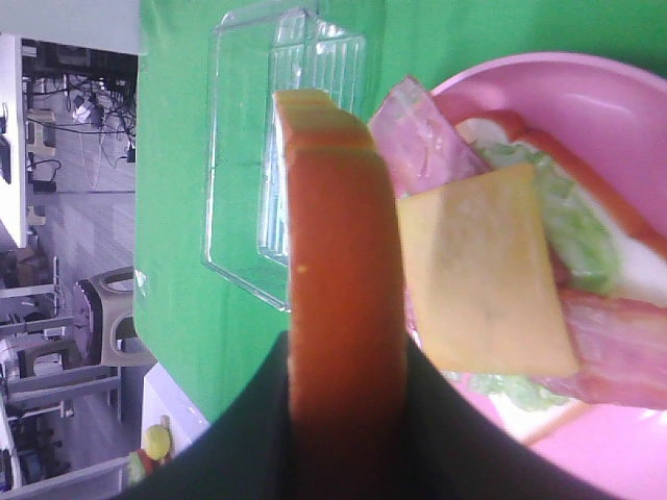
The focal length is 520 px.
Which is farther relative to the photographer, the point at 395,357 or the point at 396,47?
the point at 396,47

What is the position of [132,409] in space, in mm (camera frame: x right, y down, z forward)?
(-1184, 1055, 3104)

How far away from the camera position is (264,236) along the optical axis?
437 mm

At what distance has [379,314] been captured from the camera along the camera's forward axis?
0.257ft

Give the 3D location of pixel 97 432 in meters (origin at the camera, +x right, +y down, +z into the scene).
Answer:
(-1.685, 1.440, 3.759)

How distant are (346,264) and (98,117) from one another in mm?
3549

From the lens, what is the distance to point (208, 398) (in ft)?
1.793

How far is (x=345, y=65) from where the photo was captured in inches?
13.60

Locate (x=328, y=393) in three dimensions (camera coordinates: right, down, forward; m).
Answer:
(-0.001, 0.024, 0.076)

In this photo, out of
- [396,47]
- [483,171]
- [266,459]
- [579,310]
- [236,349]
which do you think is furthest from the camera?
[236,349]

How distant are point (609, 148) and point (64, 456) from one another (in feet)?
18.150

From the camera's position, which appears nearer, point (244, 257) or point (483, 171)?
point (483, 171)

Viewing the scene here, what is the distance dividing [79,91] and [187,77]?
3.349 m

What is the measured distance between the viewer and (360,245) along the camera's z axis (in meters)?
0.079

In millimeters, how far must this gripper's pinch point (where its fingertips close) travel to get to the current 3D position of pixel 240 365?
388

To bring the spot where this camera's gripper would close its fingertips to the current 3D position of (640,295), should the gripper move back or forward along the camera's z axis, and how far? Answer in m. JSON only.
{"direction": "forward", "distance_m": 0.068}

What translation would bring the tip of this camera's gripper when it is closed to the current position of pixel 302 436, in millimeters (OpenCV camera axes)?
(-5, -1, -43)

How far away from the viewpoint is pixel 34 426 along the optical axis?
485.6 cm

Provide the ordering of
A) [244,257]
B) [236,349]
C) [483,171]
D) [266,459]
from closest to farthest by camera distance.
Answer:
[266,459] → [483,171] → [244,257] → [236,349]

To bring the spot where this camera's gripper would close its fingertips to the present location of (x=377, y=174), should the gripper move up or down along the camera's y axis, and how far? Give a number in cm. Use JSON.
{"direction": "up", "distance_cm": 4.1}

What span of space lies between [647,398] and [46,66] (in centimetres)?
273.9

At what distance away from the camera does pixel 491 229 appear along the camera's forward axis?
0.224m

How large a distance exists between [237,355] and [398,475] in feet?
1.419

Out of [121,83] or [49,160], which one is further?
[49,160]

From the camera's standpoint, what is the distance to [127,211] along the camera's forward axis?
2949 mm

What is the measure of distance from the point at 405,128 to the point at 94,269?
145.73 inches

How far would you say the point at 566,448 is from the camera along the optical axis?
0.234 meters
